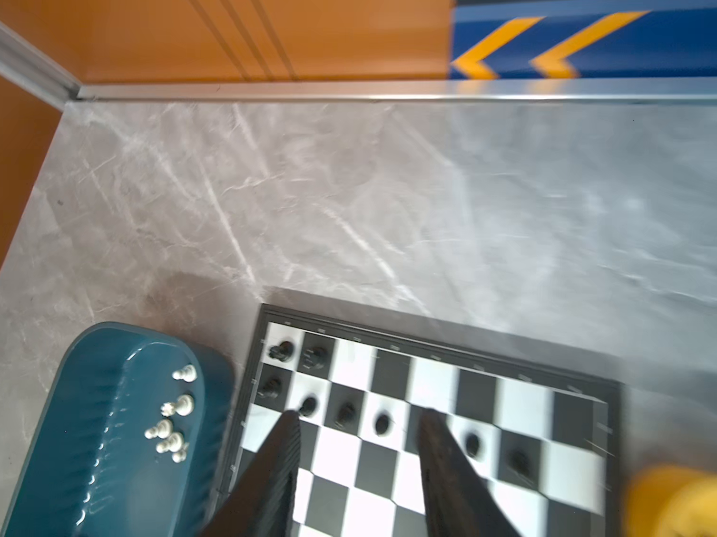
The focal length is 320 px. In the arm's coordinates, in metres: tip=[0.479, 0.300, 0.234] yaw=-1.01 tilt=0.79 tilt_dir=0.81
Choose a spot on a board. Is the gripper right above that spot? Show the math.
Board: pixel (538, 413)
Spot straight below the gripper: (409, 371)
Offset right in the picture ≈ 0.098 m
Offset up in the picture ≈ -0.028 m
Picture right, in the arm's axes = (cos(yaw), sin(yaw)) = (cos(-1.01), sin(-1.01)) = (0.532, -0.847)
Picture up, in the arm's axes = (-sin(yaw), cos(yaw)) = (0.847, 0.532)
Move = offset right × picture right + offset up × picture up = 0.098 × (0.532, -0.847) + (-0.028) × (0.847, 0.532) = (0.028, -0.098) m
Goal = tip + move = (0.479, 0.300) + (0.028, -0.098) = (0.507, 0.202) m
Distance to move = √(0.028² + (-0.098)²) = 0.102 m
Lined up (within 0.02 m)? 0.102 ≥ 0.02, so no
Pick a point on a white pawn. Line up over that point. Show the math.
White pawn: pixel (183, 375)
Spot straight below the gripper: (409, 371)
Offset right in the picture ≈ -0.233 m
Offset up in the picture ≈ -0.006 m
Picture right, in the arm's axes = (cos(yaw), sin(yaw)) = (cos(-1.01), sin(-1.01)) = (0.532, -0.847)
Picture up, in the arm's axes = (-sin(yaw), cos(yaw)) = (0.847, 0.532)
Move = offset right × picture right + offset up × picture up = -0.233 × (0.532, -0.847) + (-0.006) × (0.847, 0.532) = (-0.129, 0.194) m
Goal = tip + move = (0.479, 0.300) + (-0.129, 0.194) = (0.350, 0.494) m
Distance to move = √((-0.129)² + 0.194²) = 0.233 m
Lined up before the move (within 0.02 m)? 0.233 ≥ 0.02, so no
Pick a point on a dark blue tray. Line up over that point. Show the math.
Dark blue tray: pixel (97, 484)
Spot straight below the gripper: (409, 371)
Offset right in the picture ≈ -0.328 m
Offset up in the picture ≈ -0.109 m
Picture right, in the arm's axes = (cos(yaw), sin(yaw)) = (cos(-1.01), sin(-1.01)) = (0.532, -0.847)
Picture up, in the arm's axes = (-sin(yaw), cos(yaw)) = (0.847, 0.532)
Move = offset right × picture right + offset up × picture up = -0.328 × (0.532, -0.847) + (-0.109) × (0.847, 0.532) = (-0.267, 0.220) m
Goal = tip + move = (0.479, 0.300) + (-0.267, 0.220) = (0.212, 0.520) m
Distance to move = √((-0.267)² + 0.220²) = 0.346 m
Lined up before the move (within 0.02 m)? 0.346 ≥ 0.02, so no
